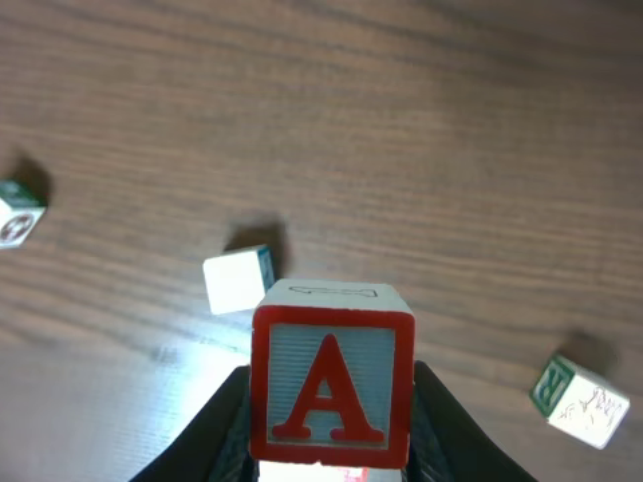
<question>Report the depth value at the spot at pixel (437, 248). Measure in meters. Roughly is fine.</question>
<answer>About 0.25 m.</answer>
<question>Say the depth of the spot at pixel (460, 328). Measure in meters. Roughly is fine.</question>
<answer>Looks like 0.25 m.</answer>
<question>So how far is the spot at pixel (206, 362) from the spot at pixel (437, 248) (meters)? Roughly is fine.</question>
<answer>0.16 m or so.</answer>
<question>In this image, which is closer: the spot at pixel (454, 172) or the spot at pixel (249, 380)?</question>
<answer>It looks like the spot at pixel (249, 380) is nearer.</answer>
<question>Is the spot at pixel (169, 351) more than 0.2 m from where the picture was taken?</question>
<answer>yep</answer>
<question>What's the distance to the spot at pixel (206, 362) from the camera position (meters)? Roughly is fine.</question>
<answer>Depth: 0.27 m.</answer>
